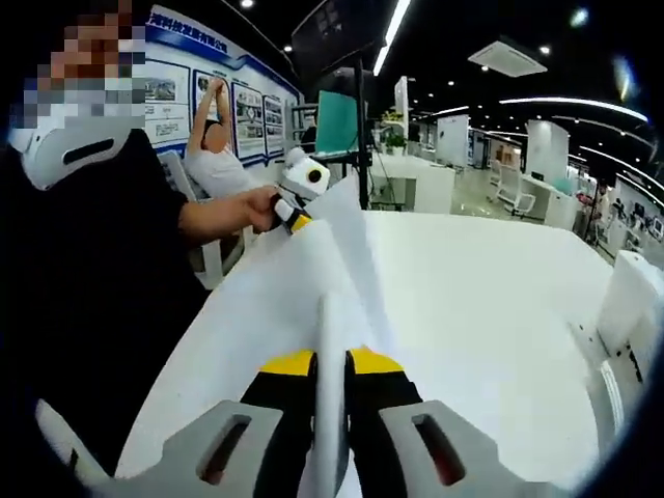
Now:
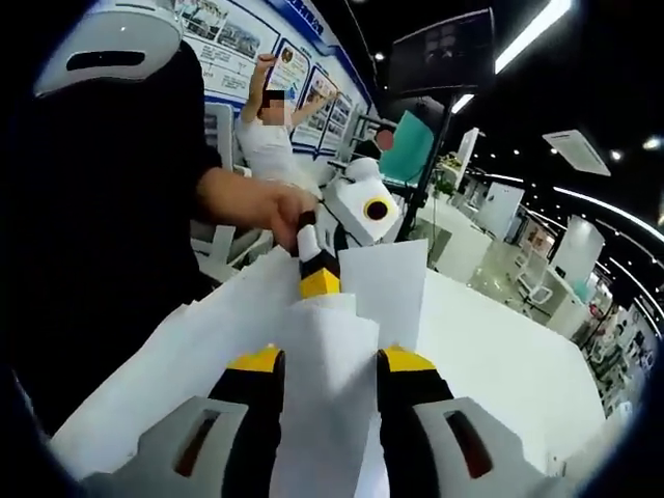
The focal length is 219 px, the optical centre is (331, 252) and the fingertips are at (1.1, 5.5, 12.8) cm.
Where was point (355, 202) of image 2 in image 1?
[299, 177]
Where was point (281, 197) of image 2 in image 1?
[249, 198]
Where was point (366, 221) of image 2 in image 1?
[311, 185]
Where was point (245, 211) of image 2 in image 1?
[223, 222]
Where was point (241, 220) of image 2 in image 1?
[222, 231]
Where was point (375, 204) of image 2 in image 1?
[311, 173]
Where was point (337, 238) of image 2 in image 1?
[298, 201]
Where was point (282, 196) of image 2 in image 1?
[250, 197]
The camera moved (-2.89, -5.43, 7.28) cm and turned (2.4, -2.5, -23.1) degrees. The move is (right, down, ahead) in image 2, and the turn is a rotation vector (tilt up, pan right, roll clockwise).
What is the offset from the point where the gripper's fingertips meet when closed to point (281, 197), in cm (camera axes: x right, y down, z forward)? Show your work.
In image 1: (249, 198)
Lens distortion: too large to triangulate
Estimated depth ≈ 27.8 cm
Right of the camera ≈ -6.5 cm
Down from the camera ≈ -7.2 cm
From the fingertips = (right, down, depth) − fingertips = (-6.5, -7.2, 27.8) − (1.1, 5.5, 12.8) = (-7.6, -12.7, 15.0) cm
Between the fingers? no
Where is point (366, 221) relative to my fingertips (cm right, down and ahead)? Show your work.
In image 1: (311, 185)
Lens distortion: too large to triangulate
Estimated depth ≈ 22.9 cm
Right of the camera ≈ 3.8 cm
Down from the camera ≈ -3.3 cm
From the fingertips = (right, down, depth) − fingertips = (3.8, -3.3, 22.9) − (1.1, 5.5, 12.8) = (2.7, -8.8, 10.1) cm
Between the fingers? no
